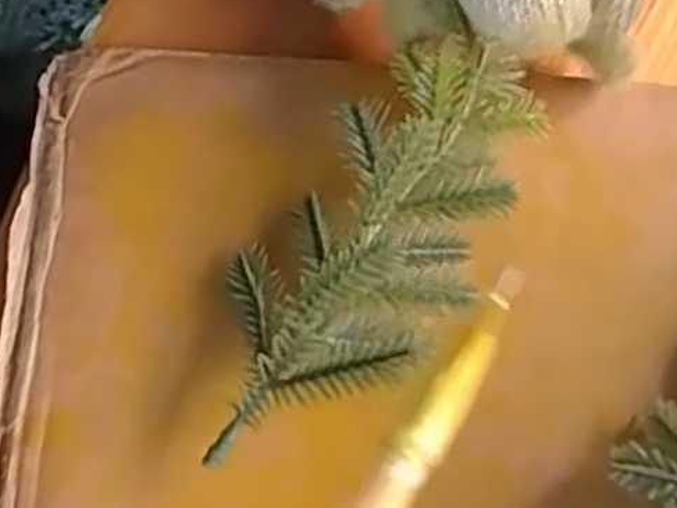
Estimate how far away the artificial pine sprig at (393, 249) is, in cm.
20.7
